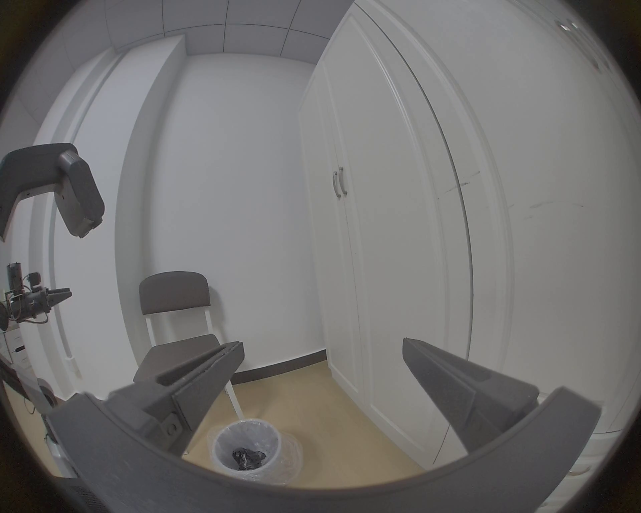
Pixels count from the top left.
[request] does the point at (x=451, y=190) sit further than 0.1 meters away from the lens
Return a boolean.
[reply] true
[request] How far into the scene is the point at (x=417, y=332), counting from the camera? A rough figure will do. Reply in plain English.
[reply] The point at (x=417, y=332) has a depth from the camera of 0.37 meters.
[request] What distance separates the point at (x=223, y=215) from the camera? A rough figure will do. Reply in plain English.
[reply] The point at (x=223, y=215) sits 0.98 meters from the camera.
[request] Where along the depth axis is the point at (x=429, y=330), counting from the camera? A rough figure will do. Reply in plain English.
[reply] The point at (x=429, y=330) lies at roughly 0.34 meters from the camera.
